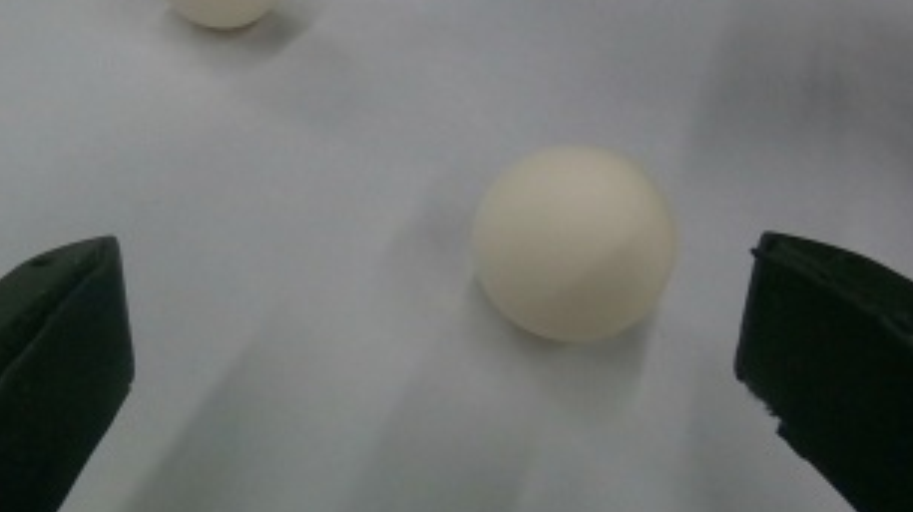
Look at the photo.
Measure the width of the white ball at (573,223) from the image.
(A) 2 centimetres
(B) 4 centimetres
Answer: (B)
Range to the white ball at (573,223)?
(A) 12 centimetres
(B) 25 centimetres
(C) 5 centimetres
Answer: (A)
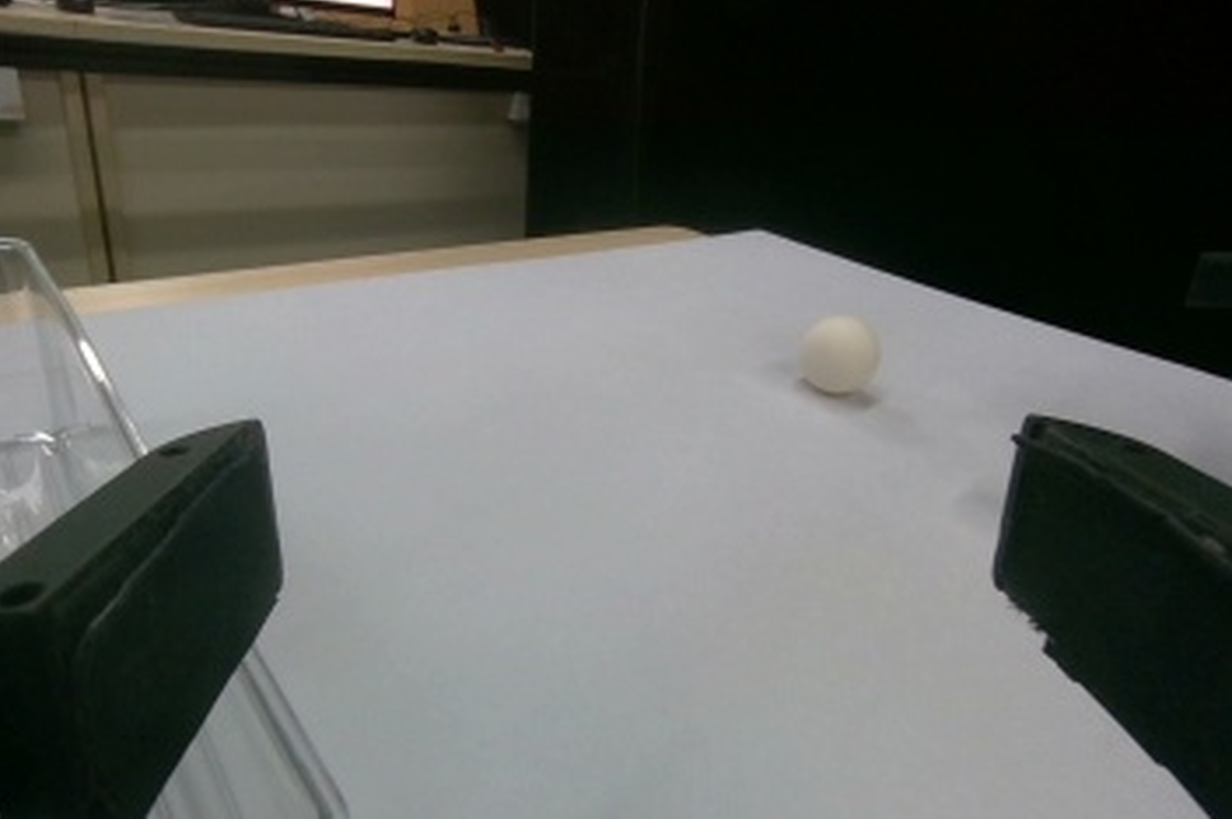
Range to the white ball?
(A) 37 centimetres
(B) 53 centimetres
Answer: (A)
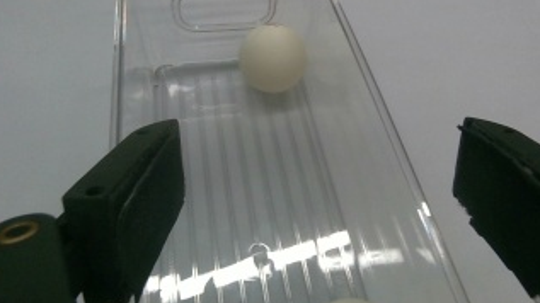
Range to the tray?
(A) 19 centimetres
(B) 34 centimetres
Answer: (A)
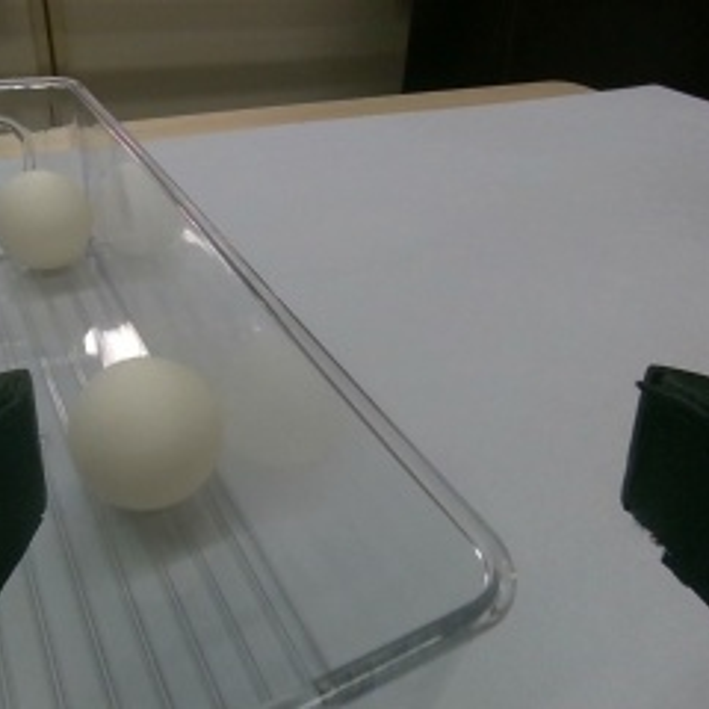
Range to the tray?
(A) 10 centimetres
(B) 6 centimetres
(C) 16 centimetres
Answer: (C)
